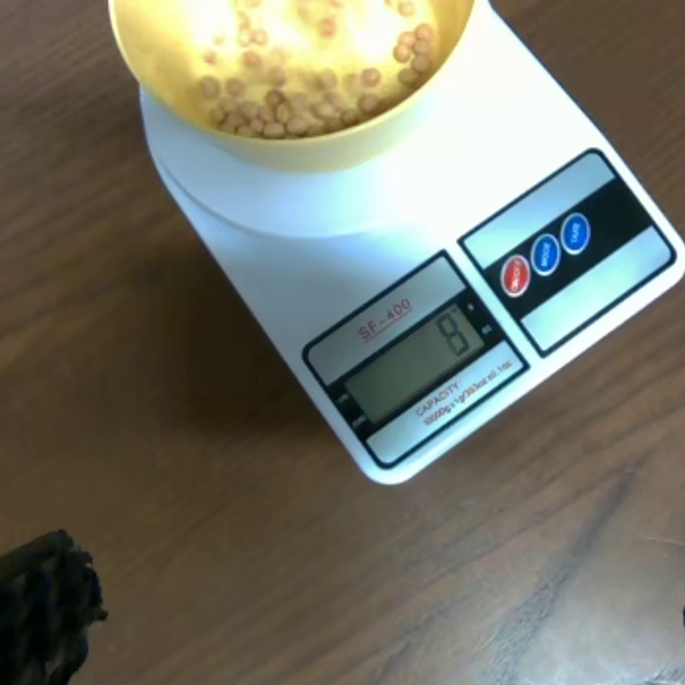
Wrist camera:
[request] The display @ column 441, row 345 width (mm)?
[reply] 18mm
